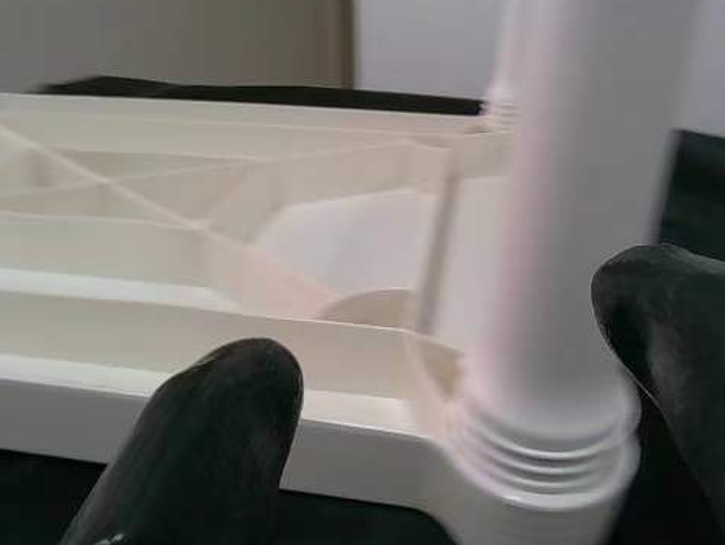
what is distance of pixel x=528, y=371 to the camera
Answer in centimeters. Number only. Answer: 15.1
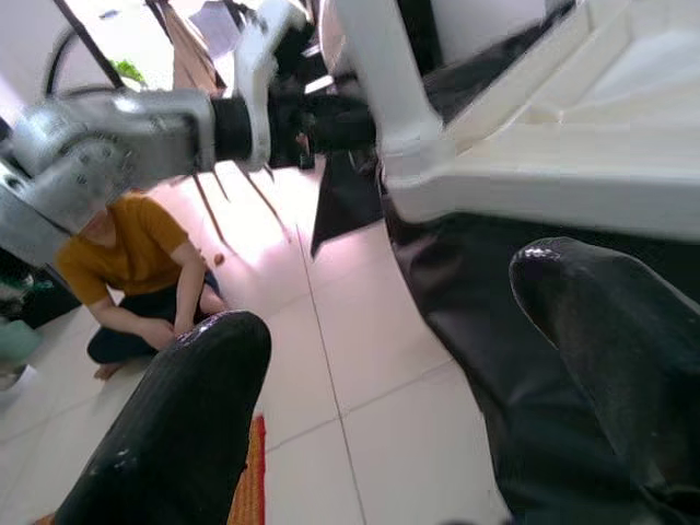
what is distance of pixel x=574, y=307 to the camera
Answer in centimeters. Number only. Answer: 8.1
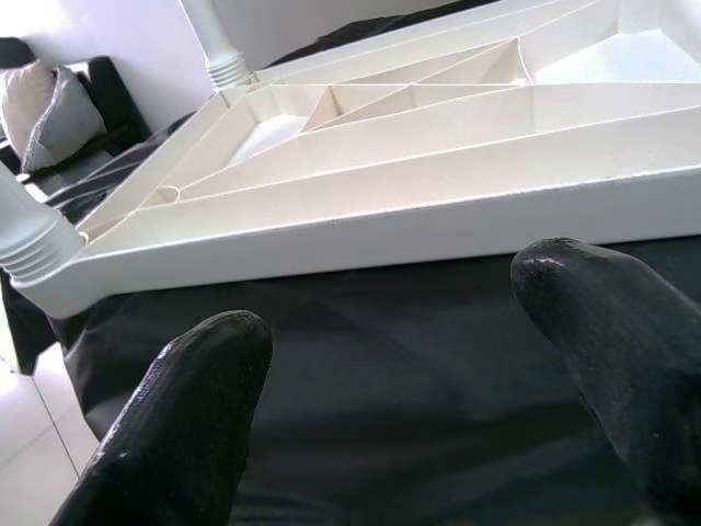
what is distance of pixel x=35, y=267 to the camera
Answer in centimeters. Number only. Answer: 25.2
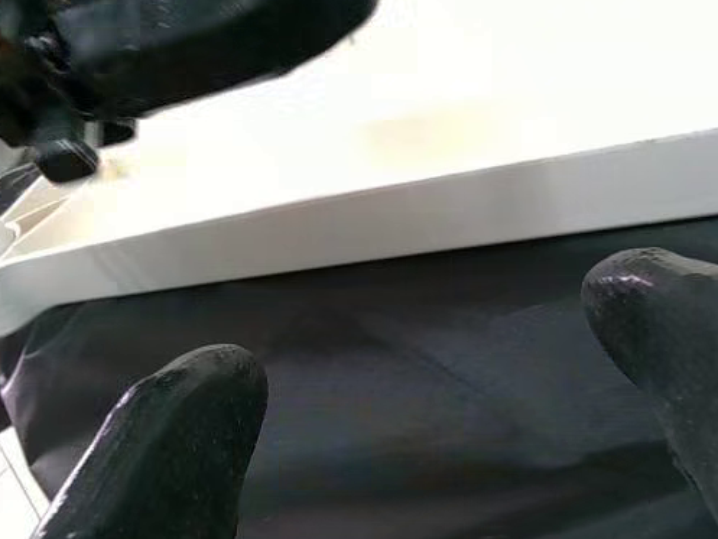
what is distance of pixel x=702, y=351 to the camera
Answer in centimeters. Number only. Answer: 7.1
